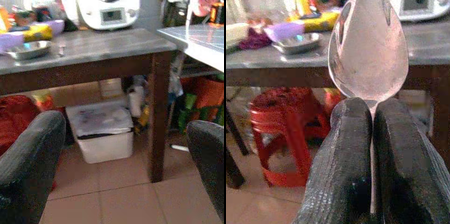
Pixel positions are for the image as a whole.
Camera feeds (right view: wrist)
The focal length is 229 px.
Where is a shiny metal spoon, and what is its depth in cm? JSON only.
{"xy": [369, 43], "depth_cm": 12.0}
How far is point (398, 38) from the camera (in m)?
0.118
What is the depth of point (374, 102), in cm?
11.6
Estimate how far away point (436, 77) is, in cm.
51.7
